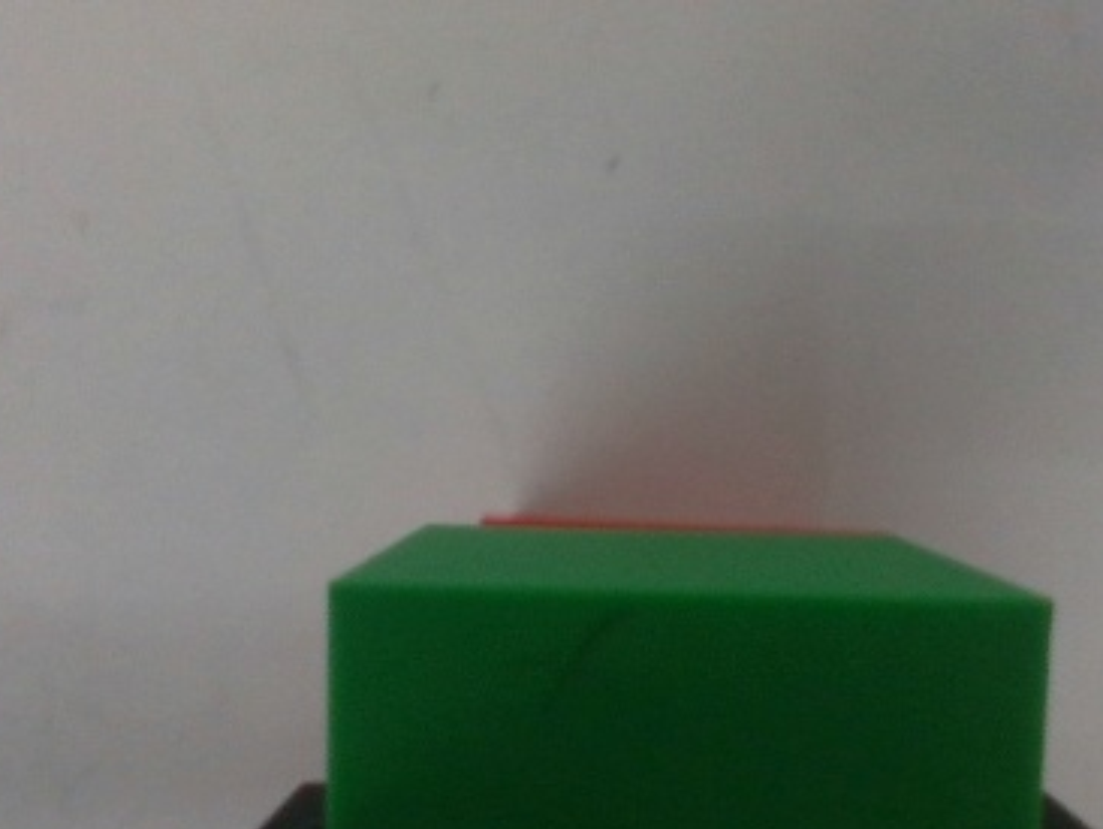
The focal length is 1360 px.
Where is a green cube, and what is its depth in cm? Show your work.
Location: (685, 737)
Endpoints: (330, 804), (1038, 817)
Span in the image = sqrt((1038 - 330)^2 + (817 - 804)^2) = 708 px
Actual span: about 5.3 cm
Depth = focal length * actual span / span in the image = 1360 * 5.3 / 708 = 10.2 cm
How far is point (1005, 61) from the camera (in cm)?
20.7
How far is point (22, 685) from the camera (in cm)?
21.0
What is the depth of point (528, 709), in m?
0.101
